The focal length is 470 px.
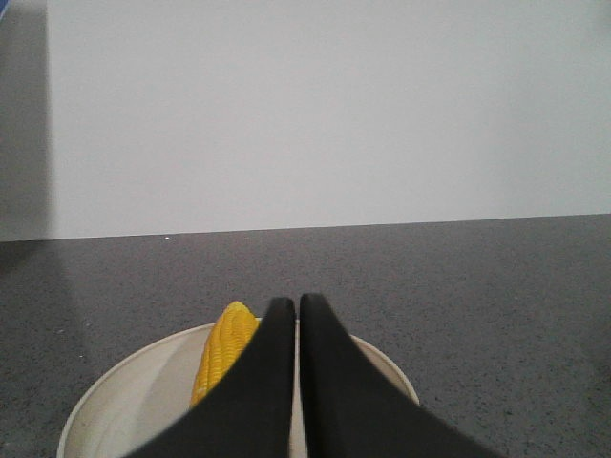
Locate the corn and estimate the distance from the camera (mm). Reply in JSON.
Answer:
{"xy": [222, 348], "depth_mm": 290}

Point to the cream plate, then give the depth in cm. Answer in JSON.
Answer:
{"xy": [115, 395], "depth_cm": 30.0}

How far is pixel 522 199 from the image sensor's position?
0.703m

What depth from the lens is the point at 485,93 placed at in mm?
653

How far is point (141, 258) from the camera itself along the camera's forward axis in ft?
1.889

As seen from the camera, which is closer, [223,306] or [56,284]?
[223,306]

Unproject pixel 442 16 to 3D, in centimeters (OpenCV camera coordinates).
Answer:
(19.2, -25.6, 62.1)

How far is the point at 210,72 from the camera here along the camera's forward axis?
0.622 meters

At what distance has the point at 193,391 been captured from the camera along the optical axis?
0.988 feet

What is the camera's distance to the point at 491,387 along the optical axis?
33.4 cm

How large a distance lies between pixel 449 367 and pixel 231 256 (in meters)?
0.299

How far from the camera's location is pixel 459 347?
38.2 cm

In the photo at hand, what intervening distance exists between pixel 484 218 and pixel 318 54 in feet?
1.117

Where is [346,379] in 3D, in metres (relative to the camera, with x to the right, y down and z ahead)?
(0.008, 0.026, 0.074)

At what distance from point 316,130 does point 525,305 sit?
342 mm

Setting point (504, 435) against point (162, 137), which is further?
point (162, 137)

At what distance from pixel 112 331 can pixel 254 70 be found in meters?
0.375

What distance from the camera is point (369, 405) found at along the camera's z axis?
6.6 cm

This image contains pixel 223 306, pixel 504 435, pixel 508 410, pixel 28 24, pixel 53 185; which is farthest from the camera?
pixel 53 185
